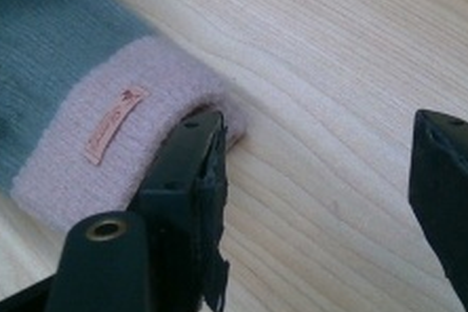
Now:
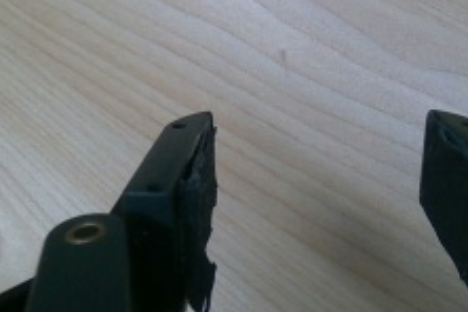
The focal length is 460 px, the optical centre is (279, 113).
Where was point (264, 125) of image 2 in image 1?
[317, 266]
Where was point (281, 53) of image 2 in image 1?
[334, 204]
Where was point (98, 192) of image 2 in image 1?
hidden
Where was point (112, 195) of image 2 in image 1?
out of view
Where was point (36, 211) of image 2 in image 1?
out of view
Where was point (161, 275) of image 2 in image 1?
on the gripper
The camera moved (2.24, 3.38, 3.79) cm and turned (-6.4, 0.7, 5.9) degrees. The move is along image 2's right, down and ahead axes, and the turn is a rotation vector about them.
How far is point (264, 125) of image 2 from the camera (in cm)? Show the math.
Same point in image 1: (317, 266)
Lens distortion: small
Without the rotation = (317, 266) rotated by (6.4, -0.7, -5.9) degrees = (323, 206)
Parallax in y = 206 - 125 = 81 px
Pixels from centre = 206 - 113 = 93 px
Depth = (focal length * move down - pixels from centre * move ahead) / parallax = (460 * 3.38 - 93 * 3.79) / 81 = (1554.8 - 352.47) / 81 = 1202.33 / 81 = 14.8 cm
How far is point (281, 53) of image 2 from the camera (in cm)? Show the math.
Same point in image 1: (334, 204)
Lens distortion: small
Without the rotation = (334, 204) rotated by (6.4, -0.7, -5.9) degrees = (334, 146)
Parallax in y = 146 - 53 = 93 px
Pixels from centre = 146 - 113 = 33 px
Depth = (focal length * move down - pixels from centre * move ahead) / parallax = (460 * 3.38 - 33 * 3.79) / 93 = (1554.8 - 125.07) / 93 = 1429.73 / 93 = 15.4 cm
